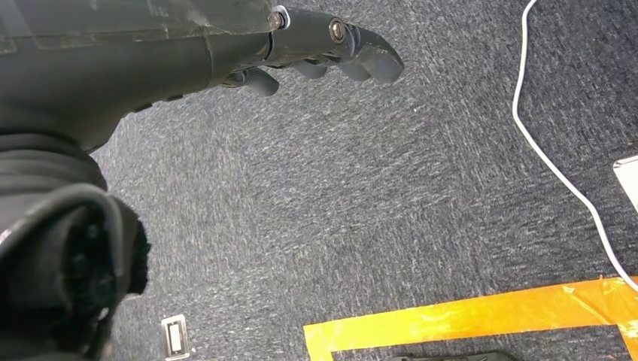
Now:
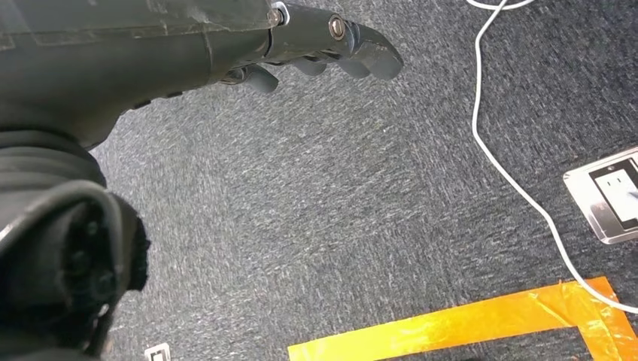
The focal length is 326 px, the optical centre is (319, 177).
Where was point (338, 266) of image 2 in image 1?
[359, 248]
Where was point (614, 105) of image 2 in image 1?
out of view
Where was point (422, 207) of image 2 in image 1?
[452, 191]
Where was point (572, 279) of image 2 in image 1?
[616, 275]
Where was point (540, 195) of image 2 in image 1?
[585, 185]
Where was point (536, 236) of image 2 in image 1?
[576, 228]
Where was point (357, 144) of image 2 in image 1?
[385, 123]
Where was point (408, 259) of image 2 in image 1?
[434, 244]
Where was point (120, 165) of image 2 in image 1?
[140, 138]
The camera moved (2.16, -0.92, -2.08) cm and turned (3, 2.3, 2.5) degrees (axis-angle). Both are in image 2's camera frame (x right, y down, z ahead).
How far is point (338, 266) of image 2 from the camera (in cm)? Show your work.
Same point in image 1: (359, 248)
Lens distortion: small
Corrected for the turn = (359, 248) rotated by (-3, -2.3, -2.5) degrees = (350, 264)
Parallax in x = 350 - 338 = 12 px
Pixels from centre = 350 - 319 = 31 px
Depth = (focal length * move right - pixels from centre * move ahead) / parallax = (326 * 2.16 - 31 * (-2.08)) / 12 = (704.16 - (-64.48)) / 12 = 768.64 / 12 = 64.1 cm
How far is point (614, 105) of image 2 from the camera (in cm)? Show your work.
Same point in image 1: out of view, so can't triangulate
Estimated depth ≈ 45.1 cm
